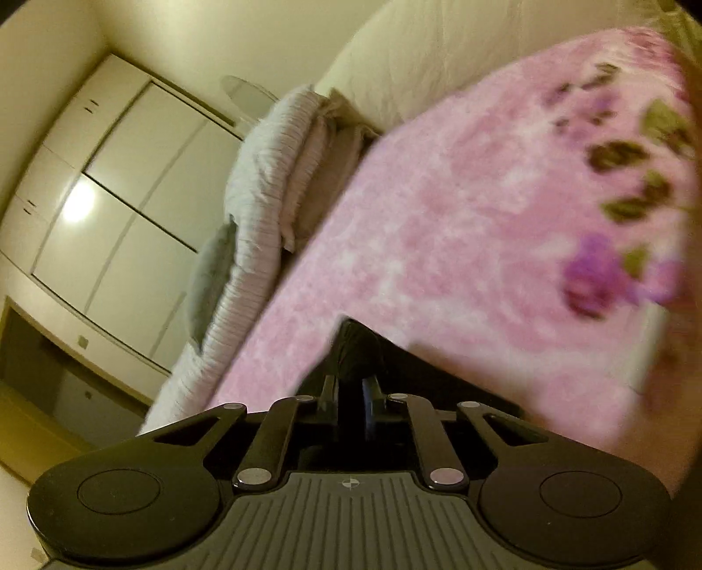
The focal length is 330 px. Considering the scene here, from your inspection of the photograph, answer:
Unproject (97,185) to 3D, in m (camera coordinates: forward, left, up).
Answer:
(1.630, 1.721, 0.817)

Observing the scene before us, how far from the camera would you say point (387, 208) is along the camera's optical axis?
525 millimetres

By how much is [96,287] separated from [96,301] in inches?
3.86

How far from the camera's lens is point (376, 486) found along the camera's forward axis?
0.055 metres

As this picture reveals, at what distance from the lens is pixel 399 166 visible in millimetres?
590

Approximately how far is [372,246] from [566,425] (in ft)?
1.291

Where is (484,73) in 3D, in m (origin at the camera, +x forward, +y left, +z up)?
(0.447, -0.242, 0.420)

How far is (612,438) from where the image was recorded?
4.47 inches

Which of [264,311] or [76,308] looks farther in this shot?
[76,308]

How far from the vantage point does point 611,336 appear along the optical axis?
139 millimetres

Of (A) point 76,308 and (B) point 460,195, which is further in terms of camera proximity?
(A) point 76,308

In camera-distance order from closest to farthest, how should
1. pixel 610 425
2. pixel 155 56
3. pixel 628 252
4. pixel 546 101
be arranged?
1. pixel 610 425
2. pixel 628 252
3. pixel 546 101
4. pixel 155 56

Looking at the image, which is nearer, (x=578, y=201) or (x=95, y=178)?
(x=578, y=201)

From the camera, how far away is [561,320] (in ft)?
0.567

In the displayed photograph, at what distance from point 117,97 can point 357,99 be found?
6.547 ft

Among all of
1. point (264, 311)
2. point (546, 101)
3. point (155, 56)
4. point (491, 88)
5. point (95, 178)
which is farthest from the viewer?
point (95, 178)

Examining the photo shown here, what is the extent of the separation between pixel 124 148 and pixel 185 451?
7.935 feet

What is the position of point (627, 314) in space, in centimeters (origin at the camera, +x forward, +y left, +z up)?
(13.4, -15.5, -0.5)

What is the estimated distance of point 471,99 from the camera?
456 millimetres

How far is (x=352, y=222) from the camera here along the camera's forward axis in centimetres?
63.8

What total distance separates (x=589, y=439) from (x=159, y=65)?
98.44 inches

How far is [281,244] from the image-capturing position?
825 mm

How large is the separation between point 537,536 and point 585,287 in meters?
0.180
